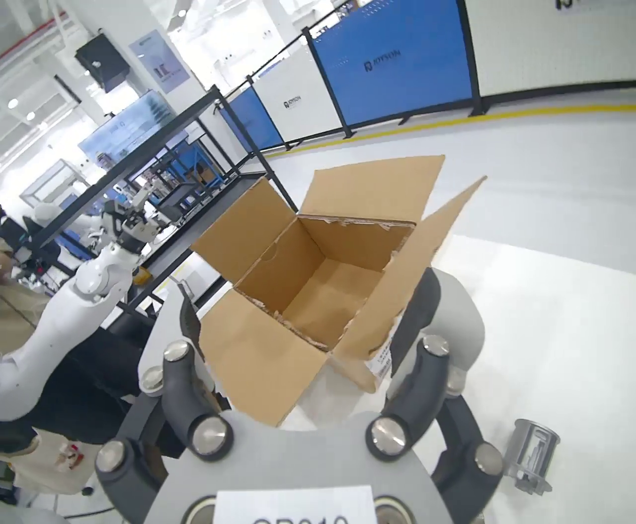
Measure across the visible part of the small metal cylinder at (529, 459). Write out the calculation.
Actual span ≈ 6.9 cm
Opposite edges: (524, 491), (536, 423)
Span in the image = sqrt((536 - 524)^2 + (491 - 423)^2) = 69 px
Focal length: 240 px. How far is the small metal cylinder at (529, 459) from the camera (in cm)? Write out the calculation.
Depth = focal length * actual span / span in the image = 240 * 6.9 / 69 = 24.0 cm
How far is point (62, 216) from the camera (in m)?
0.65
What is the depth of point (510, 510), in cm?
23.2
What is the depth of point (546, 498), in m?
0.22
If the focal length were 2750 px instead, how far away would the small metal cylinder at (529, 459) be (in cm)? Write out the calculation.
Depth = focal length * actual span / span in the image = 2750 * 6.9 / 69 = 275.0 cm
